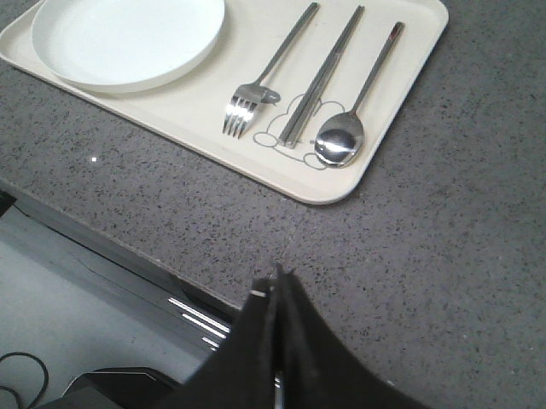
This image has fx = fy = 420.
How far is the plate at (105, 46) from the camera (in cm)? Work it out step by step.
Actual span ≈ 16.6 cm
Edges: (33, 46), (212, 46)
Apparent span = 212 − 33 = 179 px
Depth = focal length × actual span / apparent span = 420 × 16.6 / 179 = 38.9 cm
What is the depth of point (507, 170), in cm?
32.6
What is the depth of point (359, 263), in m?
0.29
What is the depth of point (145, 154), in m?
0.35
